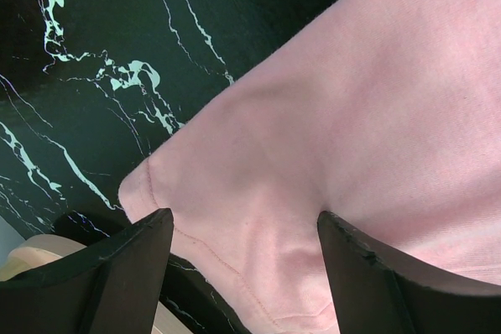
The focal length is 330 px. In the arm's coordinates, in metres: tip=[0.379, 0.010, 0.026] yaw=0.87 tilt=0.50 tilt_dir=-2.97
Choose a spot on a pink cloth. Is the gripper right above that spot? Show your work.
Pink cloth: pixel (378, 120)
Spot straight below the gripper: (250, 212)
Gap right in the image ≈ 0.046 m
Gap up in the image ≈ 0.053 m
Image right, in the arm's axes = (cos(yaw), sin(yaw)) = (cos(0.87), sin(0.87)) = (0.645, 0.764)
Image up, in the arm's axes = (-sin(yaw), cos(yaw)) = (-0.764, 0.645)
Move = gap right * image right + gap up * image up = 0.046 * (0.645, 0.764) + 0.053 * (-0.764, 0.645) = (-0.011, 0.069) m
Goal = tip + move = (0.379, 0.010) + (-0.011, 0.069) = (0.368, 0.079) m
Distance to move = sqrt((-0.011)^2 + 0.069^2) = 0.070 m
Lined up (within 0.02 m)? 0.070 >= 0.02, so no
